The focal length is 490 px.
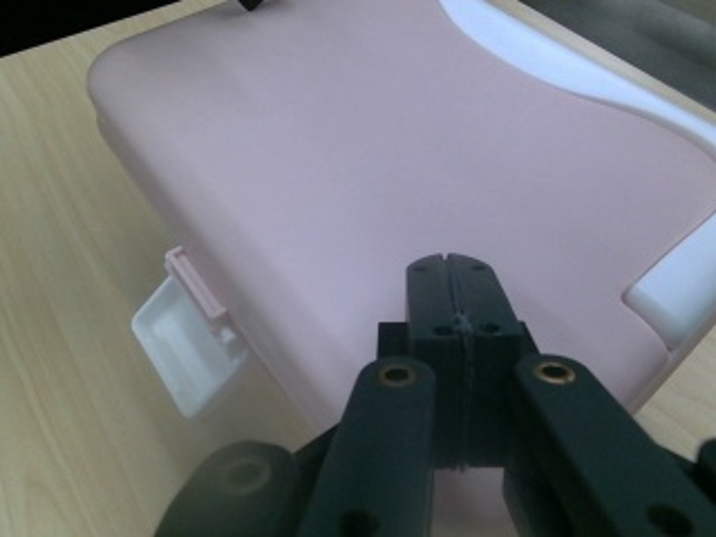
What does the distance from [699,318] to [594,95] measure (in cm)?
9.5

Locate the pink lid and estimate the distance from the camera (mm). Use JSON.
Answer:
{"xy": [377, 144], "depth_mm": 159}

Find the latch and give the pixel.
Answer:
[184, 341]

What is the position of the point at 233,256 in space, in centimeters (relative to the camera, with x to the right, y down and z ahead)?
(-3.0, -0.3, 12.1)

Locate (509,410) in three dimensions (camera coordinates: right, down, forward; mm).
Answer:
(24, 23, 76)

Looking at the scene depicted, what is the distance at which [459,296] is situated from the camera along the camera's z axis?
0.089 meters

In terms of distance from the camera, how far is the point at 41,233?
1.115 feet

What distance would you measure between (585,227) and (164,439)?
228 mm

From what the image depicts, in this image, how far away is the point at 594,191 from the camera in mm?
137

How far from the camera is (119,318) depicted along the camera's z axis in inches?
11.72

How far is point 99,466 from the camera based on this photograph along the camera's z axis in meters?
0.251

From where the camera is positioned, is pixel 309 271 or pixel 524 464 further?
pixel 309 271

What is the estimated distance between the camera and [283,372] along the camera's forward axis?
0.353 feet

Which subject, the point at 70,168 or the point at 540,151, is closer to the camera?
the point at 540,151

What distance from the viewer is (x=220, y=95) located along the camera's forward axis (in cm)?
17.4

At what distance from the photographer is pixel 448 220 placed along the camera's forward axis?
0.425 ft

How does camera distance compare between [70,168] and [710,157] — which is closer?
[710,157]

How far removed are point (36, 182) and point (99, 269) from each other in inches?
4.09

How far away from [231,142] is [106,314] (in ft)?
0.623
